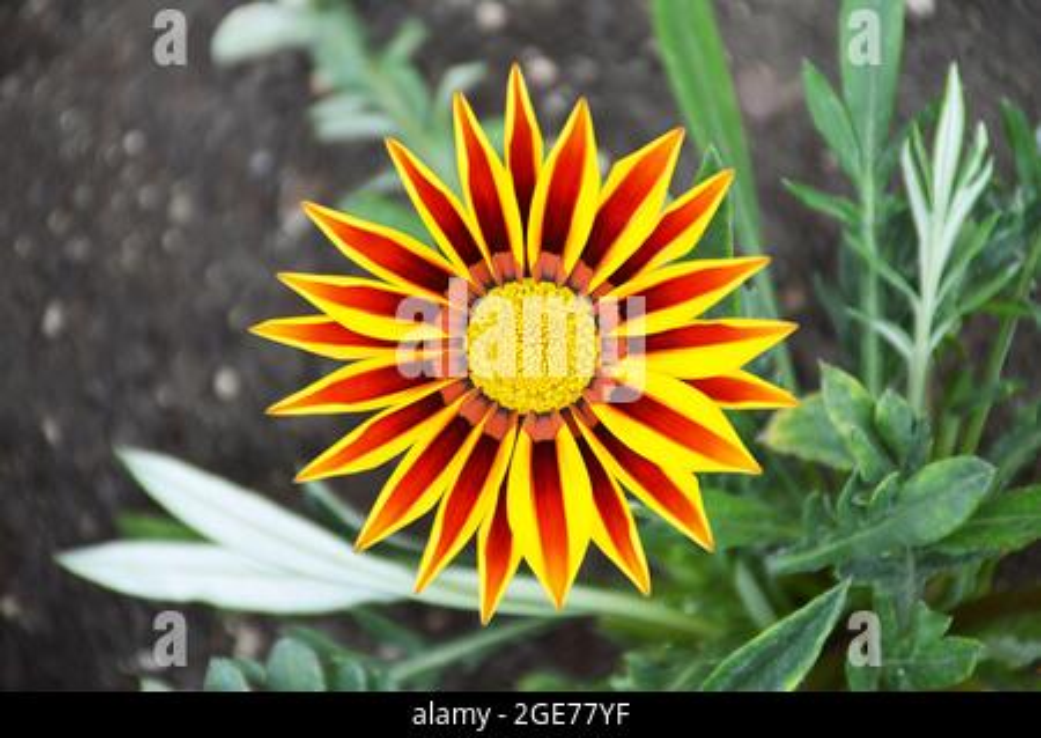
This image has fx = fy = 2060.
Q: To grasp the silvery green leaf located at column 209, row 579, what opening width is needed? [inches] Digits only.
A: 0.4
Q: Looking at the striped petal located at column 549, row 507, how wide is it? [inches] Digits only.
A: 0.5
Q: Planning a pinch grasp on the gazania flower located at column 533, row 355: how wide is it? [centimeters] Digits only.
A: 7.9
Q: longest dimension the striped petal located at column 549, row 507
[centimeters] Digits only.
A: 2.9
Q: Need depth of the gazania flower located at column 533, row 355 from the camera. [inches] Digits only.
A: 12.0
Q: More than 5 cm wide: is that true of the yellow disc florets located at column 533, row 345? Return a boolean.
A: false
